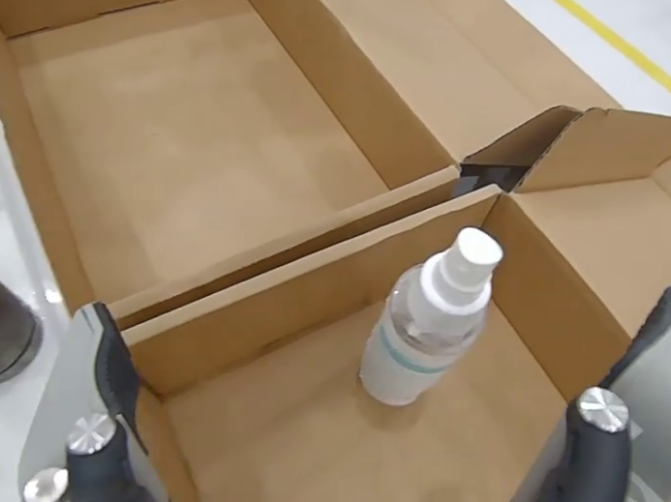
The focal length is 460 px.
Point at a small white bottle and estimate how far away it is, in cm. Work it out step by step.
Pixel: (433, 318)
Edge pixels: (391, 291), (471, 342)
Size in pixels = sqrt((471 - 391)^2 + (342 - 291)^2) = 95 px
Actual size: about 3.7 cm
Distance from the camera = focal length * actual size / size in pixels = 460 * 3.7 / 95 = 17.9 cm
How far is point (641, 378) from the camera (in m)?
0.087
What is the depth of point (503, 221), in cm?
26.4
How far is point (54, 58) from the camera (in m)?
0.353
